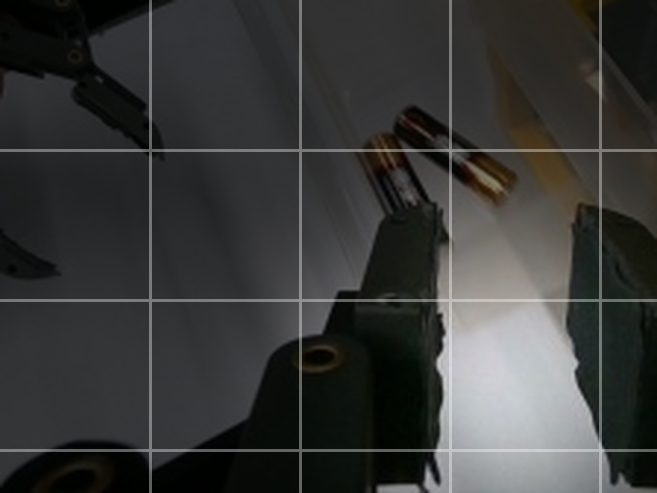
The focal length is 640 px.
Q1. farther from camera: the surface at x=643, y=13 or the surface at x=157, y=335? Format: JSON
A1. {"answer": "surface at x=157, y=335"}

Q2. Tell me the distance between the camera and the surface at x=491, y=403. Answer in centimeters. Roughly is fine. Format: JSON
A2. {"answer_cm": 31}

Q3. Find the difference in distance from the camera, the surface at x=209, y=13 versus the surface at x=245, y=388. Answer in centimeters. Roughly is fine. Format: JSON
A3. {"answer_cm": 11}

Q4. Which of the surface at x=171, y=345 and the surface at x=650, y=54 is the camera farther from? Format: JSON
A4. {"answer": "surface at x=171, y=345"}

